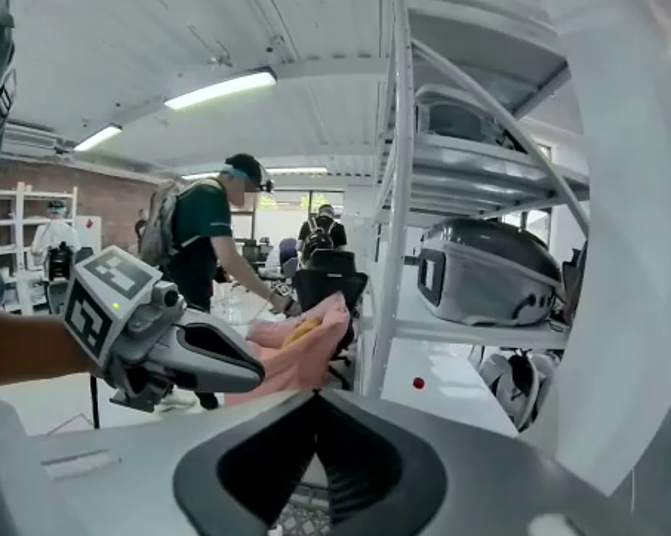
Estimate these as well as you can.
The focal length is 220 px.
Point (x=325, y=292) nearer to the lens than point (x=294, y=126)? Yes or no? Yes.
How far off is point (x=165, y=119) from whoever took this picture (m)? Just the number. 2.50
Camera-to-point (x=215, y=169) range (m)? Just the number. 4.49
What's the z-distance of point (x=366, y=311) from the camera (m)? Just the number. 1.62
